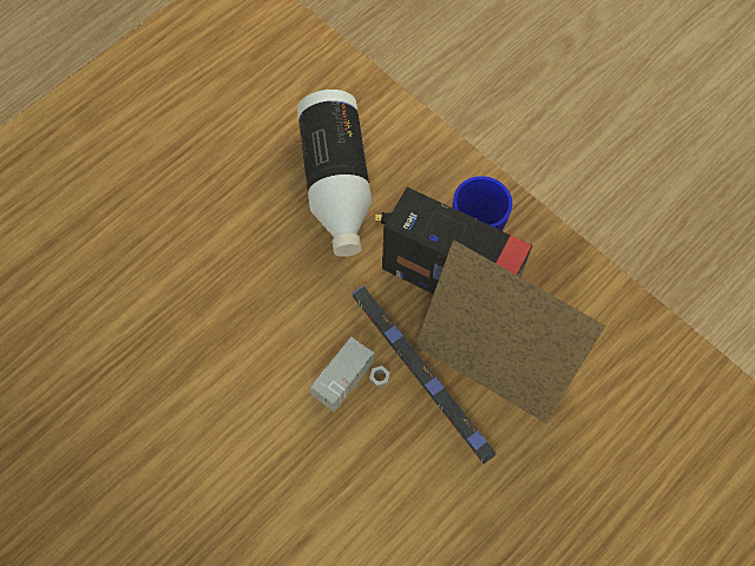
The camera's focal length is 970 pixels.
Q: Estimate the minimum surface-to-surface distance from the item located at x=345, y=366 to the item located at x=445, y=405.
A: 0.025 m.
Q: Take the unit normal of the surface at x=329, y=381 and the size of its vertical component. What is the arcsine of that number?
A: 90°.
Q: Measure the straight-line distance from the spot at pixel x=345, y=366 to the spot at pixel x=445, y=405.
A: 0.111 m.
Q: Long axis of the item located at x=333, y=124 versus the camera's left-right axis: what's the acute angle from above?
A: 82°.
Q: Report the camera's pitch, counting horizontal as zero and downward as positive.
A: 67°.
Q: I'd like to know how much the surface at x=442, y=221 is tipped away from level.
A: 0°.
